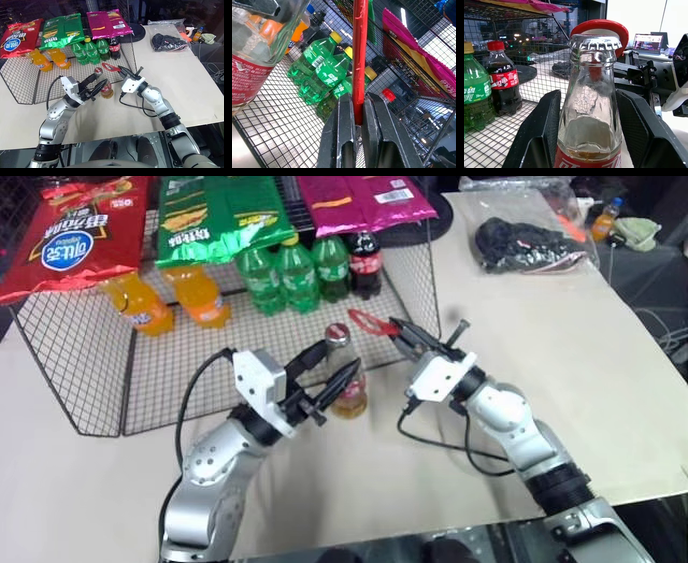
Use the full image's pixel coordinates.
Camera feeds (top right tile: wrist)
- How much distance separates the camera from the crimped metal cap at <595, 42>?
- 79 millimeters.
- How much distance separates the camera from the point at <508, 121>?
- 288 millimeters.
- How much distance separates the camera from the point at <528, 120>?
- 68 millimeters.
- How much distance separates the camera from the point at <605, 145>?
- 87 millimeters.
- How much distance separates the camera from the point at <502, 96>?
- 284 millimeters.
- How much distance separates the camera from the point at <661, 78>?
- 155 millimeters.
- What distance separates the point at <494, 146> from the camera?
- 225 millimeters.
